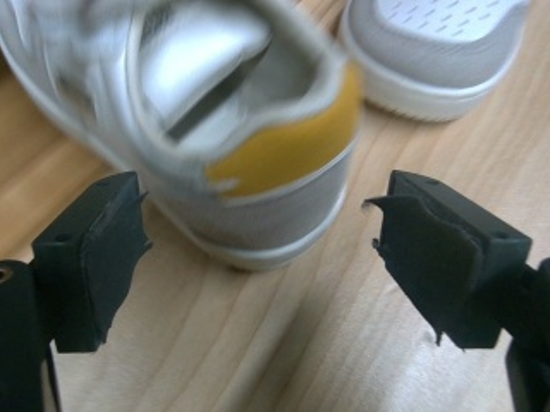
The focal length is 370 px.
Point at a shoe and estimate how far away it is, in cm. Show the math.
Position in the image: (435, 47)
Opposite edges: (356, 60), (513, 60)
Apparent size = 513 - 356 = 157 px
Real size ~ 6.0 cm
Distance from the camera = focal length * real size / apparent size = 370 * 6.0 / 157 = 14.1 cm
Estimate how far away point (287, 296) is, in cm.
12.8
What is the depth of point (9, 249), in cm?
13.8
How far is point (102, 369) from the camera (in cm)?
11.9
